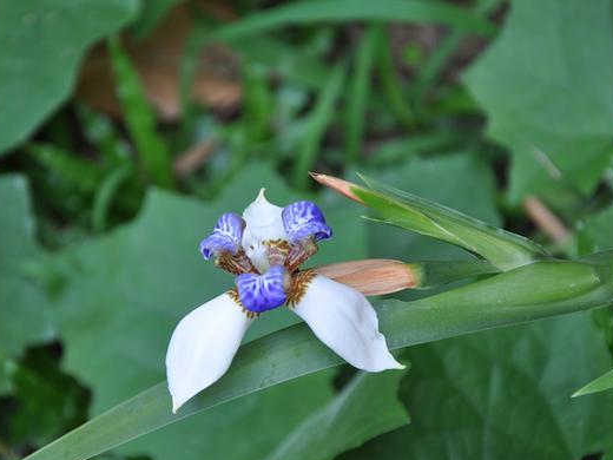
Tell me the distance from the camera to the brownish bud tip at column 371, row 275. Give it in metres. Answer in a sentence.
In this image, the depth of the brownish bud tip at column 371, row 275 is roughly 0.29 m.
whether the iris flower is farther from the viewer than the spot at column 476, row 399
No
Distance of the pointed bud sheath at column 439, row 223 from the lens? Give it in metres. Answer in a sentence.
The camera's distance to the pointed bud sheath at column 439, row 223 comes out to 0.28 m.
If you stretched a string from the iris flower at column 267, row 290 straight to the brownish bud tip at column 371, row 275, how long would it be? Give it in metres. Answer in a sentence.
The distance from the iris flower at column 267, row 290 to the brownish bud tip at column 371, row 275 is 0.02 m.
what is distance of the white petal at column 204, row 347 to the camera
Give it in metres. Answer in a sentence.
From the lens, the white petal at column 204, row 347 is about 0.28 m away.
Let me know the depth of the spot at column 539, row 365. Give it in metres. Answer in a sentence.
From the lens, the spot at column 539, row 365 is about 0.36 m away.
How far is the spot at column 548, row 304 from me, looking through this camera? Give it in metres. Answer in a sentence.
The estimated depth of the spot at column 548, row 304 from the camera is 0.28 m.
